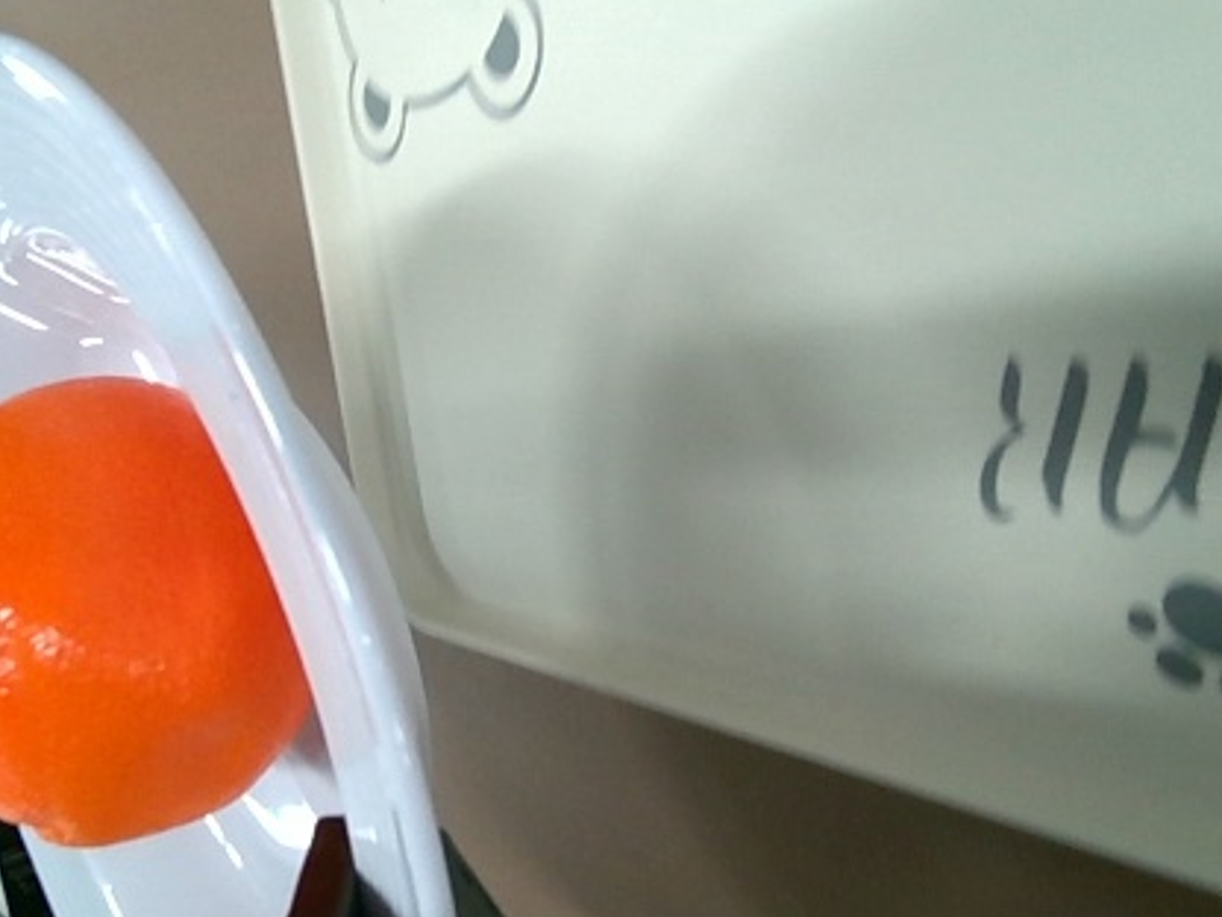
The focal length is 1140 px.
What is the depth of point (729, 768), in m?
0.290
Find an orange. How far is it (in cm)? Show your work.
Location: (92, 618)
Opposite edges: (11, 398), (162, 827)
Span in the image = √((162 - 11)² + (827 - 398)²) = 455 px
True span ≈ 7.0 cm
Depth = focal length · true span / span in the image = 1140 · 7.0 / 455 = 17.5 cm
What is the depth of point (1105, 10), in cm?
17.6
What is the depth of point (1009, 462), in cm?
20.6
